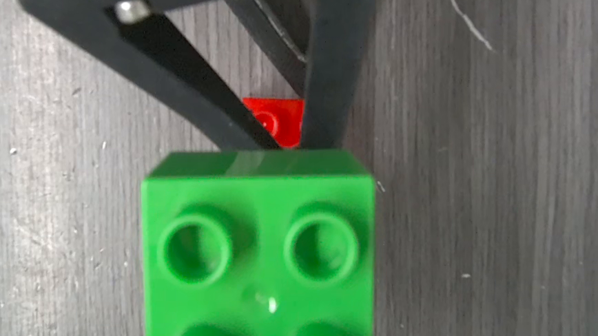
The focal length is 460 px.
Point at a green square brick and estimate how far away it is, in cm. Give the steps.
Position in the image: (258, 224)
Edges: (144, 283), (372, 281)
Span in pixels = √((372 - 144)² + (283 - 281)²) = 228 px
Real span ≈ 3.3 cm
Distance = focal length × real span / span in pixels = 460 × 3.3 / 228 = 6.7 cm
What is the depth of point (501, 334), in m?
0.165
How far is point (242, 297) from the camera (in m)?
0.066
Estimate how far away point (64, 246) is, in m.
0.170
